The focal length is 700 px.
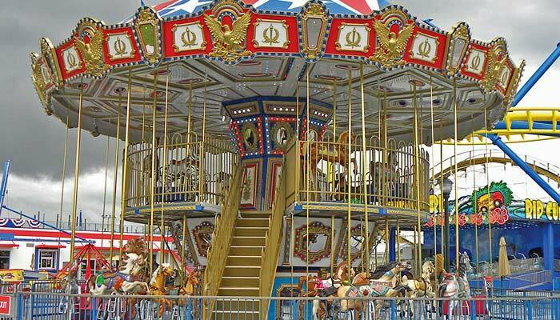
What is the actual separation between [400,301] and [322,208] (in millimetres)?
2152

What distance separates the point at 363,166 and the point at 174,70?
13.5ft

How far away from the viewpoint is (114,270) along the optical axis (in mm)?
12953

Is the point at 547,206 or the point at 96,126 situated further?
the point at 547,206

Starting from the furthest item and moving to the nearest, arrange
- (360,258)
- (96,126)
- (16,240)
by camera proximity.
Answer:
(16,240) > (96,126) > (360,258)

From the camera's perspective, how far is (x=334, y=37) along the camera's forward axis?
35.8 feet

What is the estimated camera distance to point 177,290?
1151cm

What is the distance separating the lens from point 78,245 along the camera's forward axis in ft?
161

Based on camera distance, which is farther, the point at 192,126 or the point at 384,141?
the point at 192,126

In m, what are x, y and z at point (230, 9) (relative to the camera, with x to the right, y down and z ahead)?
(-0.76, -2.30, 10.70)

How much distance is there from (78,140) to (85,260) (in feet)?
87.7

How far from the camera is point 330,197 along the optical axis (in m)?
13.2

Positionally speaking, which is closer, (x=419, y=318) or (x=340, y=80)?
(x=419, y=318)

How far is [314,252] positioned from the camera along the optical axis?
13609 mm

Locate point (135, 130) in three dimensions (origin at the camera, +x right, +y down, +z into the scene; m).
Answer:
(-3.79, -0.79, 18.42)

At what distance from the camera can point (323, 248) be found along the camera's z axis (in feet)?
44.6

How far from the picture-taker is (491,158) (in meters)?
38.1

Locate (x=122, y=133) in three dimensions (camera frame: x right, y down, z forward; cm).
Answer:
(-401, -68, 1780)

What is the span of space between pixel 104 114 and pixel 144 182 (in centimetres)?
348

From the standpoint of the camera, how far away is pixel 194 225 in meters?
13.9

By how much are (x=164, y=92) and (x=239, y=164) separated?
240 cm

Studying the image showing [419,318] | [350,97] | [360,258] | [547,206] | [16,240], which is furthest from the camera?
[16,240]

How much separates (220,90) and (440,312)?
20.4 feet
